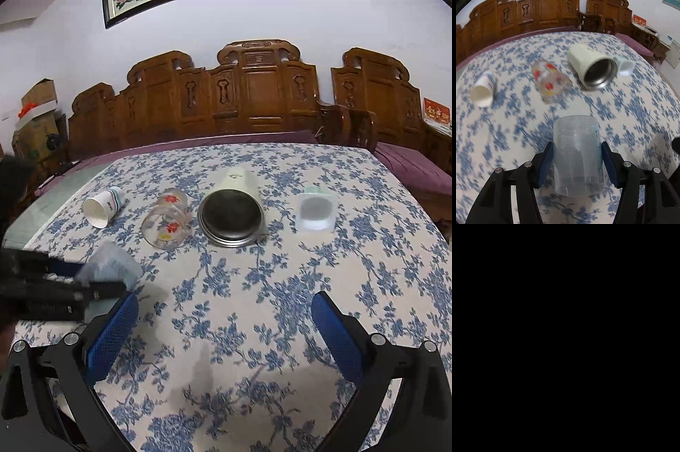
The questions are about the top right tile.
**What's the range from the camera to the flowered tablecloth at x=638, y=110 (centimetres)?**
About 23.1 centimetres from the camera.

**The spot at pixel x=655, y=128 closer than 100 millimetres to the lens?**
no

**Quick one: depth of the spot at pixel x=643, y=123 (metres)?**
0.211 metres or so.

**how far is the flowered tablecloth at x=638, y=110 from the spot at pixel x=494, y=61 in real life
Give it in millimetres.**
Best guess: 563 millimetres.

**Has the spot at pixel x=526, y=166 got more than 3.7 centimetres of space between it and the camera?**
yes

